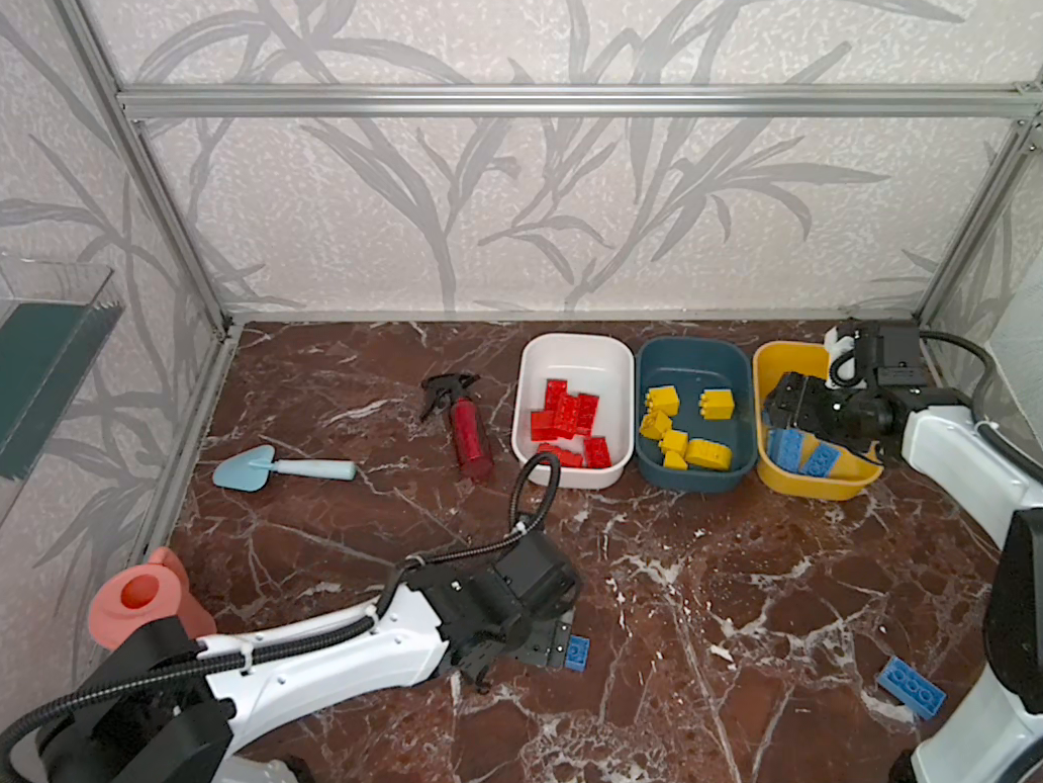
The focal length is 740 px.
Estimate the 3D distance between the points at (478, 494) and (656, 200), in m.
0.507
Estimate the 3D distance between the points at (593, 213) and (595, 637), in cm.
60.7
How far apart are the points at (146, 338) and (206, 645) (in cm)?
74.3
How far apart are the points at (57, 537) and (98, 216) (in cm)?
40.4
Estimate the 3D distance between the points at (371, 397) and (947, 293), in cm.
93.0
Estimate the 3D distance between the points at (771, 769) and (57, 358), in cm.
83.2
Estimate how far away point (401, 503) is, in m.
1.016
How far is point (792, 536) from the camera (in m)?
0.980
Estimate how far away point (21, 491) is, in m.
0.646
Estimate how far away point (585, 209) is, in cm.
112.1
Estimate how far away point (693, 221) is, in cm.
114.2
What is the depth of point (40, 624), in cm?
84.8
